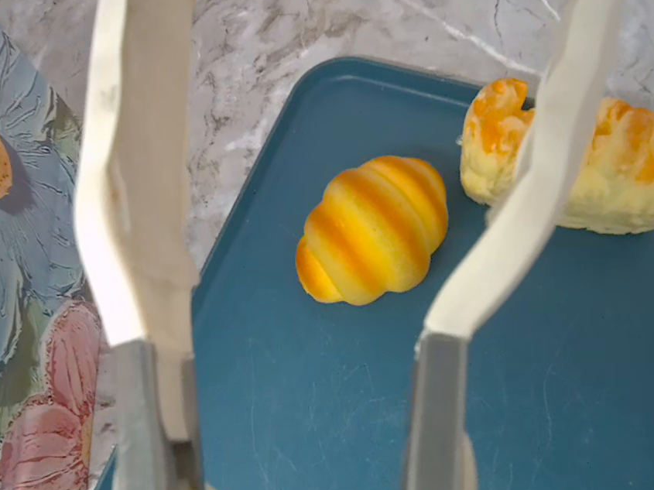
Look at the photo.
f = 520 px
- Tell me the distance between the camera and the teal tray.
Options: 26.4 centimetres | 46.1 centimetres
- 26.4 centimetres
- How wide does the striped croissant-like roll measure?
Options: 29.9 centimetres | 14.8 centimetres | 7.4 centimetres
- 7.4 centimetres
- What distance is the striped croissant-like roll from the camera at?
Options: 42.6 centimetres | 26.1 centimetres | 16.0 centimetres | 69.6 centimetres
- 26.1 centimetres
